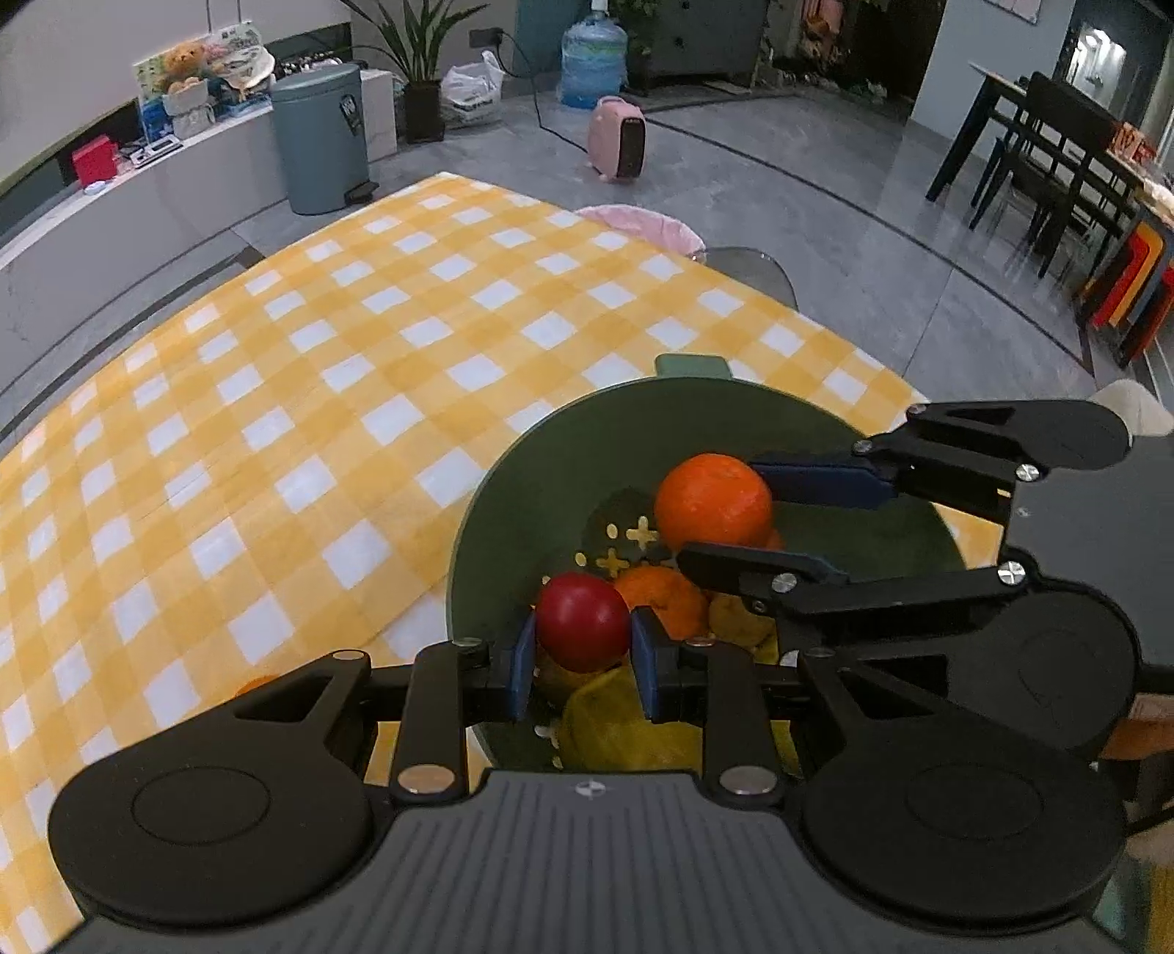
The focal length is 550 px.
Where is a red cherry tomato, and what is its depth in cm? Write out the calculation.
Location: (580, 614)
Edges: (582, 574), (582, 672)
Size in pixels = 672 − 574 = 98 px
Real size ≈ 2.9 cm
Depth = focal length × real size ÷ size in pixels = 550 × 2.9 ÷ 98 = 16.3 cm
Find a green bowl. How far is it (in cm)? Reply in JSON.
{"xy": [560, 501], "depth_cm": 22.8}
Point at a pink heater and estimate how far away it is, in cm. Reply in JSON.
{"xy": [617, 124], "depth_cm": 124.7}
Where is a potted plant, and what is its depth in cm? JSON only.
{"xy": [413, 51], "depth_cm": 130.6}
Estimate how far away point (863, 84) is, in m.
3.59
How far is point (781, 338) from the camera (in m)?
0.38
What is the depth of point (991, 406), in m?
0.15
